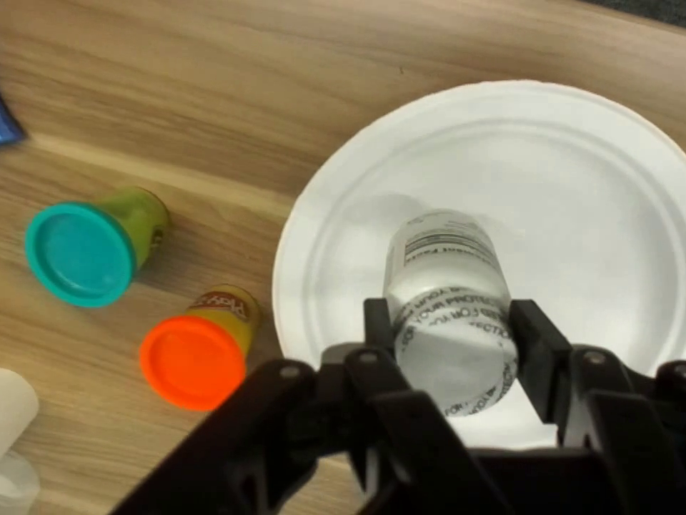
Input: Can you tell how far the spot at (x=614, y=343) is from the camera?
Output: Approx. 26.9 cm.
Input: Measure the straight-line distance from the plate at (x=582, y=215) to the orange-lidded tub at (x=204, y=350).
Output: Approx. 19.1 cm.
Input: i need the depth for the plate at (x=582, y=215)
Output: Approx. 24.8 cm.
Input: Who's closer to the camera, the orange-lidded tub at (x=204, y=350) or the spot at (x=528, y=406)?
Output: The orange-lidded tub at (x=204, y=350).
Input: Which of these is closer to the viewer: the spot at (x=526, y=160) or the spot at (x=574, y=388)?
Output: The spot at (x=574, y=388).
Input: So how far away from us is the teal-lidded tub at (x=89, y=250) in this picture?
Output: Approx. 24.2 cm.
